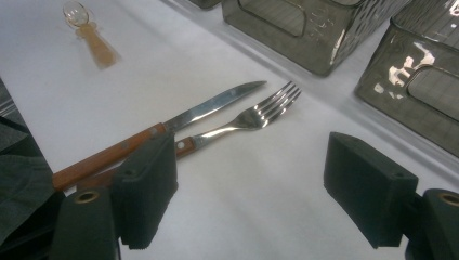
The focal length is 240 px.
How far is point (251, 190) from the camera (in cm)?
18.4
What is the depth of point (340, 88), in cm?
23.0
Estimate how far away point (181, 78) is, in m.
0.250
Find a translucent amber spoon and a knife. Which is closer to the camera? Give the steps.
Translucent amber spoon: at (75, 13), depth: about 32.5 cm
Knife: at (66, 178), depth: about 18.9 cm
Compare the depths: 18.9 < 32.5
Closer: knife
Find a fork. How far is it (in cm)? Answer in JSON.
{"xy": [260, 115], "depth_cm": 21.7}
